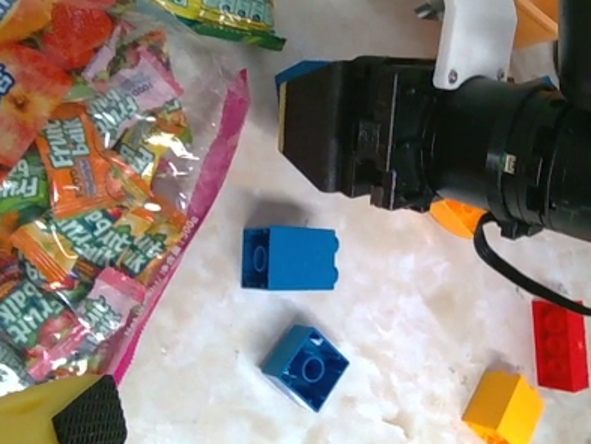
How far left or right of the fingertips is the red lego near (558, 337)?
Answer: 0.143 m to the right
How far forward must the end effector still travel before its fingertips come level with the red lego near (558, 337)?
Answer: approx. 0.270 m
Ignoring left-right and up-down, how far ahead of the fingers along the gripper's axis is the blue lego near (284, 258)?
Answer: approx. 0.180 m
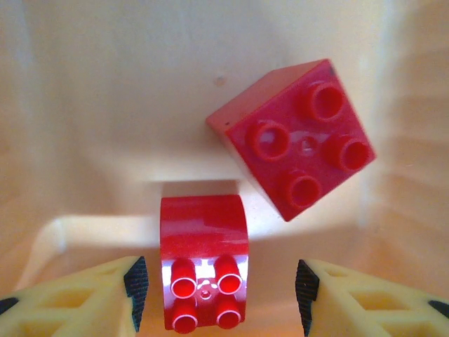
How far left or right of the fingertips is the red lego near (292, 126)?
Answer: 0.018 m to the right
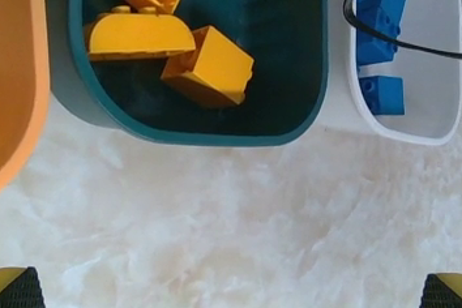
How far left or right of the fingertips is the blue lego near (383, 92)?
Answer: 0.120 m to the right
